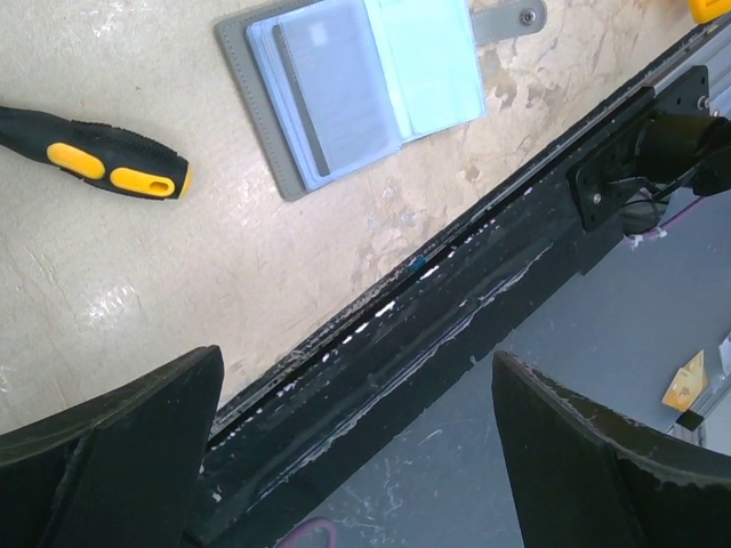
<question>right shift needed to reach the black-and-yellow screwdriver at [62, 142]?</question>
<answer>no</answer>
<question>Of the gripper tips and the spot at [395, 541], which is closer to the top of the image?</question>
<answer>the gripper tips</answer>
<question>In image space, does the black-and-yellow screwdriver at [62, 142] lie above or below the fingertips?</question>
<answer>above</answer>
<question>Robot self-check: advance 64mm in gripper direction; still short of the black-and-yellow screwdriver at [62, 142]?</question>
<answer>yes</answer>
